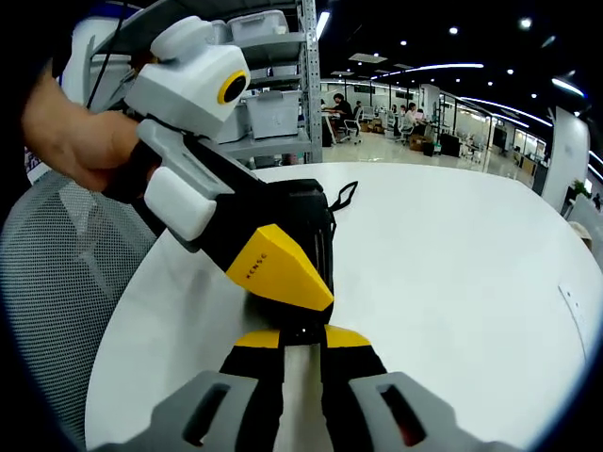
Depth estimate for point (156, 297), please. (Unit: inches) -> 5.9 inches
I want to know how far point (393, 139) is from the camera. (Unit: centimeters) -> 443.4 centimeters
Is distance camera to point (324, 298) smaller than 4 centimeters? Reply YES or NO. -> NO
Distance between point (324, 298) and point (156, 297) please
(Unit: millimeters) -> 171 millimeters
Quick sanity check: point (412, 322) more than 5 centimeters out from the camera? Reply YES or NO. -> YES
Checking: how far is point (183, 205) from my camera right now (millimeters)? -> 66 millimeters
